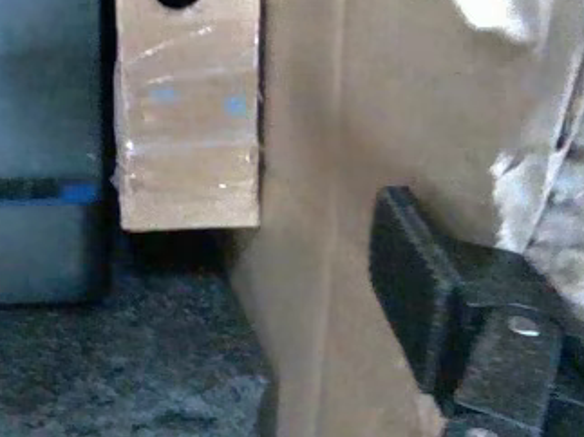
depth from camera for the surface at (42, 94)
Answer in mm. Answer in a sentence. The camera sees the surface at (42, 94) at a depth of 293 millimeters.
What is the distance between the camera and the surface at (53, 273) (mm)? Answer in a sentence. The estimated depth of the surface at (53, 273) from the camera is 293 millimeters.
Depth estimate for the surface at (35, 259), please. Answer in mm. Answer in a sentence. Looking through the camera, the surface at (35, 259) is about 290 millimeters away.
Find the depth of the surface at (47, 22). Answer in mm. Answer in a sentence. The camera is separated from the surface at (47, 22) by 286 millimeters.
